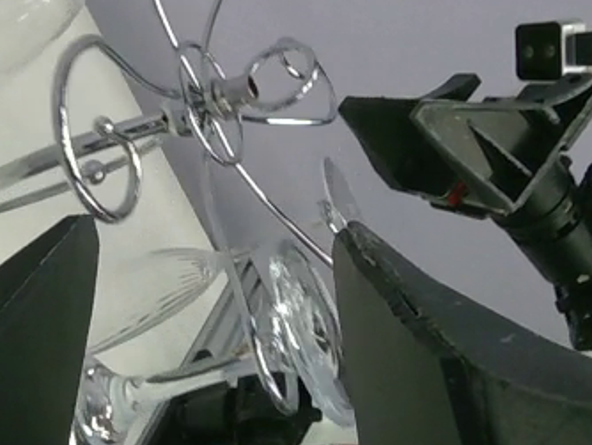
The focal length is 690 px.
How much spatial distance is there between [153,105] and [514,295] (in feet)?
1.735

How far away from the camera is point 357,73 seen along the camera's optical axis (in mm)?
853

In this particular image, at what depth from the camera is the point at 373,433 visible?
118mm

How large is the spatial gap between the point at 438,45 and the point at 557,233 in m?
0.393

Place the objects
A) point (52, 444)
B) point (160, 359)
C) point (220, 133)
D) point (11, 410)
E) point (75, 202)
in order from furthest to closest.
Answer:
point (160, 359)
point (75, 202)
point (220, 133)
point (52, 444)
point (11, 410)

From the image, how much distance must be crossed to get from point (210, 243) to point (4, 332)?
2.810ft

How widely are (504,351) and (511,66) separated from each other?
30.93 inches

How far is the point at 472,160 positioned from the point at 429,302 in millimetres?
320

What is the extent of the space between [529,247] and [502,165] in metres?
0.106

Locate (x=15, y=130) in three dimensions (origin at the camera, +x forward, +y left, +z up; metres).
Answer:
(0.640, 0.272, 0.088)

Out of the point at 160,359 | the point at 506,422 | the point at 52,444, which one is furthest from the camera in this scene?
the point at 160,359

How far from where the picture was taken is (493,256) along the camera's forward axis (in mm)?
925

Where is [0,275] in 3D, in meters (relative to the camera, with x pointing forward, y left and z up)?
(0.105, 0.046, -0.008)

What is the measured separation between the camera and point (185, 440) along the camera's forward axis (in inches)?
28.35

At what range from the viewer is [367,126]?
456 mm

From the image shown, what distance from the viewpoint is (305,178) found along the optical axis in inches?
36.78

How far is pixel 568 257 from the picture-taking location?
0.498 meters

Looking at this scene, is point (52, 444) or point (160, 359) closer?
point (52, 444)

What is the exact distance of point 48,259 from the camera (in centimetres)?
11.2

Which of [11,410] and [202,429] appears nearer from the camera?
[11,410]

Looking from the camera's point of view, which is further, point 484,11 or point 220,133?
point 484,11

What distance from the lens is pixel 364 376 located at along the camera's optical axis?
12.3cm

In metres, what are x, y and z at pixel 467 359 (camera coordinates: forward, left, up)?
(0.082, -0.019, -0.015)
